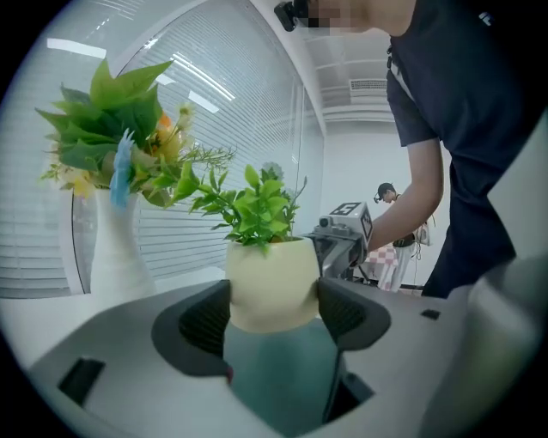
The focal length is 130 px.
Q: Looking at this photo, what's the depth of the potted flower seen at (270, 272)?
Options: 73 millimetres | 228 millimetres | 42 millimetres | 129 millimetres
A: 73 millimetres
Q: Can you estimate how far the surface at (266, 129) is from the potted flower seen at (270, 272)?
Options: 1330 millimetres | 724 millimetres
A: 724 millimetres
Q: Does the gap between the lens and the surface at (321, 237) exceed 150 millimetres?
Options: Yes | No
A: Yes
Q: Please determine whether the surface at (308, 258) is closer to the camera than the surface at (186, 241).
Options: No | Yes
A: Yes
Q: What's the range from the camera to the surface at (266, 129)?
Options: 2203 millimetres | 920 millimetres | 595 millimetres | 1424 millimetres
A: 595 millimetres
Q: From the camera's point of view, is the surface at (257, 294) or the surface at (270, 130) farther away?
Options: the surface at (257, 294) | the surface at (270, 130)
A: the surface at (270, 130)
Q: What's the depth of the surface at (332, 165) in this frame?
Options: 3088 millimetres | 1254 millimetres | 1968 millimetres | 4846 millimetres
A: 1968 millimetres
Q: Find the distance between the surface at (332, 165) and the surface at (270, 130).
Options: 1724 millimetres | 786 millimetres
A: 1724 millimetres
